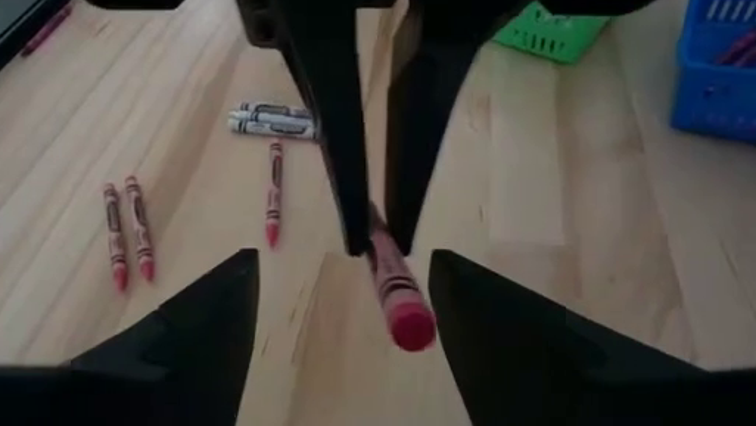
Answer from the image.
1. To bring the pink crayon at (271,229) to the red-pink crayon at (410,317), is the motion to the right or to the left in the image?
right
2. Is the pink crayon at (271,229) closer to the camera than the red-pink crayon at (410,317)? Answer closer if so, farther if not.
farther
